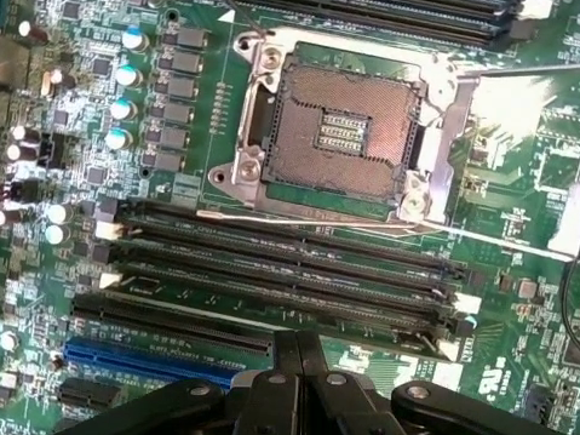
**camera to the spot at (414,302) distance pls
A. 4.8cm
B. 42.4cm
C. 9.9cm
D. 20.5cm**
D

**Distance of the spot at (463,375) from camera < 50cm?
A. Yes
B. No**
A

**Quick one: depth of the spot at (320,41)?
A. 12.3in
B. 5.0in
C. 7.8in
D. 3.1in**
C

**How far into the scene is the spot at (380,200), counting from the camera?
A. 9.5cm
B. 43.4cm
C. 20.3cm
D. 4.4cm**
C

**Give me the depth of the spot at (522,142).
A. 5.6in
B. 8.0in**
B

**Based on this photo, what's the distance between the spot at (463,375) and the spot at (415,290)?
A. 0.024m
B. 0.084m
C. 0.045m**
C

